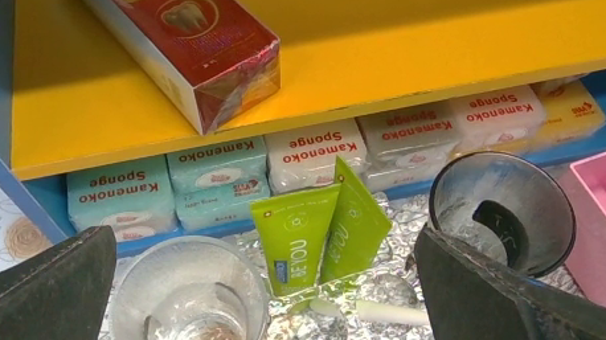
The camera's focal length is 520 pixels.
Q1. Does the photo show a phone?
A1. No

